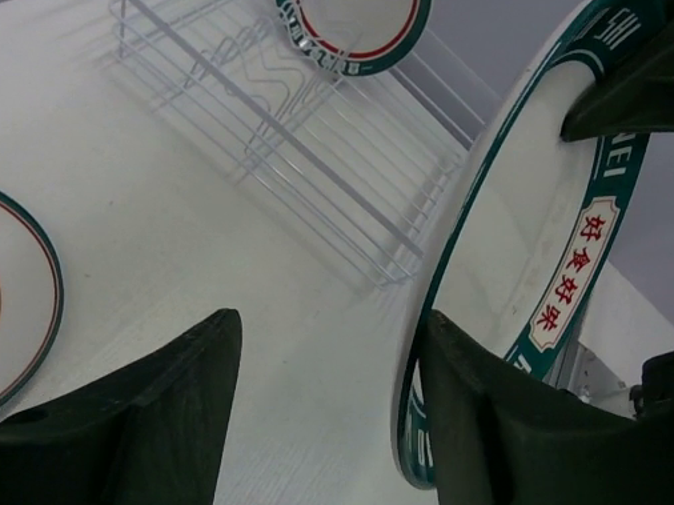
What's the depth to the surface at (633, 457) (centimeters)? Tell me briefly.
Relative to the camera, the surface at (633, 457) sits at a depth of 4.2 centimeters.
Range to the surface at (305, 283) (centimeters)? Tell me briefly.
In camera coordinates, the surface at (305, 283) has a depth of 52.8 centimeters.
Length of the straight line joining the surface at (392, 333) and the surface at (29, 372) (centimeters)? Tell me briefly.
The surface at (392, 333) and the surface at (29, 372) sit about 33.4 centimeters from each other.
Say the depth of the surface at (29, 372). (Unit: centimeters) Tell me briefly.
The camera sees the surface at (29, 372) at a depth of 36.2 centimeters.
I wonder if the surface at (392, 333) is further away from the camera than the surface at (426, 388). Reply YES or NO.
YES
